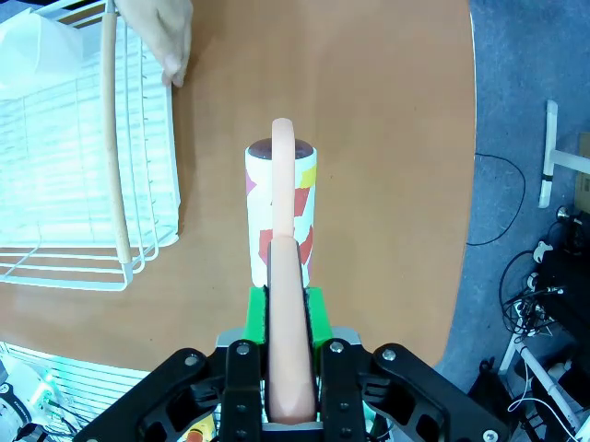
(1) Let me know the depth of the point at [523, 110]. Reply in plain English.
Solution: The range from the camera to the point at [523, 110] is 110.1 centimetres.
(2) Pick the nearer of the point at [438, 389] and the dish rack at [65, 165]. Reply in plain English.
Solution: Measured from the camera, the closer of the point at [438, 389] and the dish rack at [65, 165] is the point at [438, 389].
(3) Checking: how far is the point at [212, 134] from my camera right now? Reply in plain English.
Solution: From the viewpoint of this photo, the point at [212, 134] is 38.6 centimetres away.
(4) Seen from the camera, which is farther off, the point at [166, 168] or the point at [417, 37]? Reply in plain English.
Solution: In this photo, of the point at [166, 168] and the point at [417, 37], the more distant one is the point at [166, 168].
(5) Could you tell me how far apart the dish rack at [65, 165] and the point at [166, 168] really are? Reply in plain English.
Solution: The estimated distance from the point at [166, 168] to the dish rack at [65, 165] is 17.3 centimetres.
(6) Report the depth value at the point at [206, 176]. Reply in plain English.
Solution: The picture puts the point at [206, 176] at a depth of 40.1 centimetres.
(7) Give me the depth of the point at [235, 205]. Reply in plain English.
Solution: From the lens, the point at [235, 205] is about 41.2 centimetres away.
